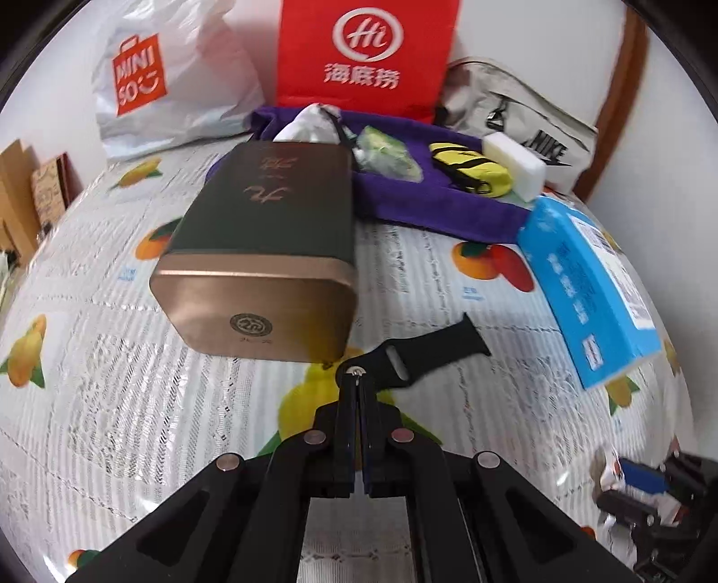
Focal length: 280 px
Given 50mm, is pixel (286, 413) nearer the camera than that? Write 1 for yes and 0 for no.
0

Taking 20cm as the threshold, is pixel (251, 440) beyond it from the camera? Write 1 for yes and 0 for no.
0

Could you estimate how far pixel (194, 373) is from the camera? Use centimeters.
11.9cm

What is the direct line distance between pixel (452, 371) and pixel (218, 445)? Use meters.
0.124m

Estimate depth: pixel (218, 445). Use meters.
0.102m

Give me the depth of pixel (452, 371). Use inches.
5.6in

